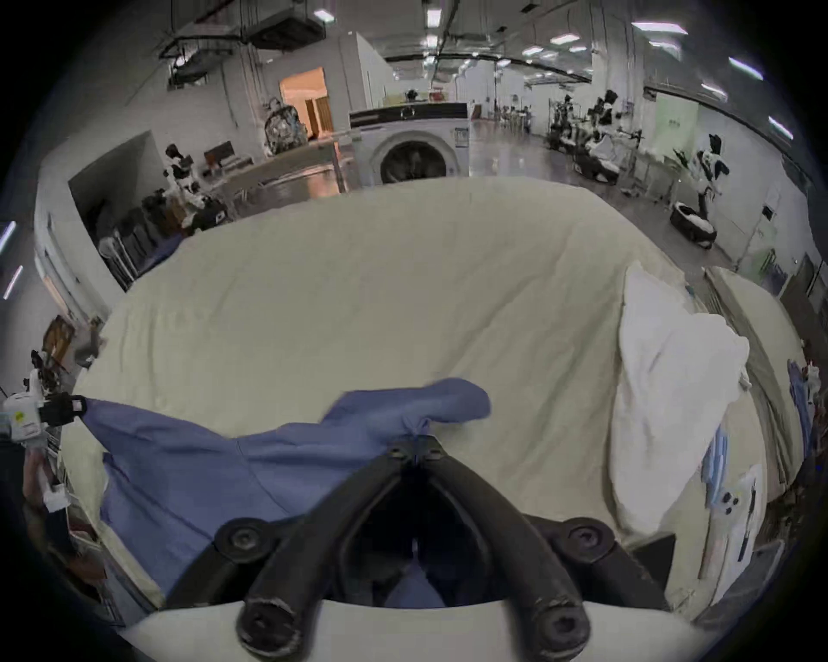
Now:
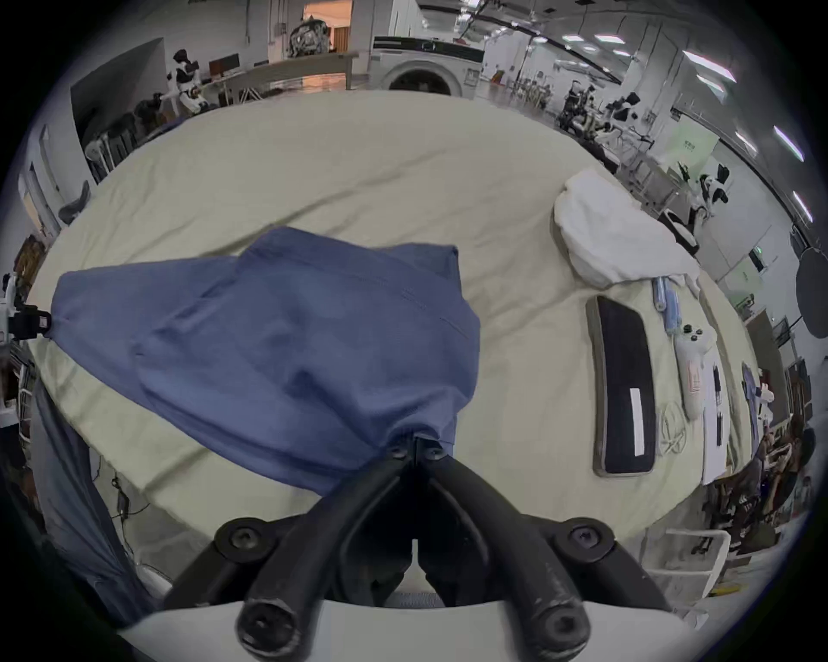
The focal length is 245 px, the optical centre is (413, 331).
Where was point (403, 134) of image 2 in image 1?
[417, 322]
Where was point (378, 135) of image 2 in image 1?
[387, 336]
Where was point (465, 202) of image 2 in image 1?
[512, 479]
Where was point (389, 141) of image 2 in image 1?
[404, 348]
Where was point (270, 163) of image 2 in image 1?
[273, 408]
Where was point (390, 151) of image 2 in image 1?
[410, 380]
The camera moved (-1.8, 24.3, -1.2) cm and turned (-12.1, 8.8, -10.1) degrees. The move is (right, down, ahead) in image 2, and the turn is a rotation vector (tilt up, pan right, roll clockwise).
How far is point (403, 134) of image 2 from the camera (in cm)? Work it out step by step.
In image 1: (417, 322)
Lens distortion: too large to triangulate
Depth by eye ≈ 31.9 cm
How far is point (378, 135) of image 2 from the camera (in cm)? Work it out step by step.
In image 1: (387, 336)
Lens distortion: too large to triangulate
Depth by eye ≈ 30.7 cm
